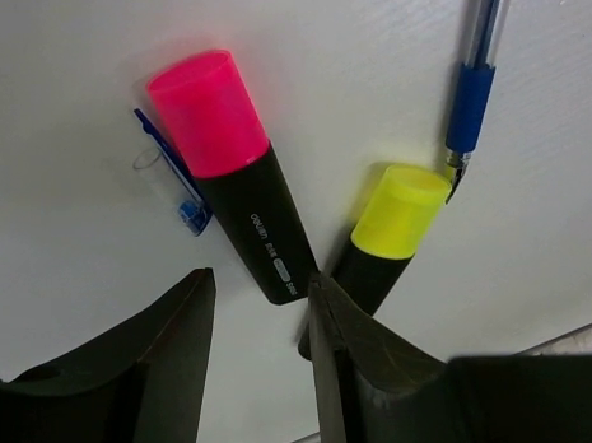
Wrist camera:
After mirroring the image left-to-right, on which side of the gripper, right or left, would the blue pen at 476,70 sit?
left
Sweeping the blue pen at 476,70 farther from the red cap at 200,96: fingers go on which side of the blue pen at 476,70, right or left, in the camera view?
left
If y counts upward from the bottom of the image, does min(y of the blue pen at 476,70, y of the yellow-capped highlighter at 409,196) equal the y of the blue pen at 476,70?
no
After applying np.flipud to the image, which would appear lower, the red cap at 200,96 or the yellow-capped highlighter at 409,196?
the red cap
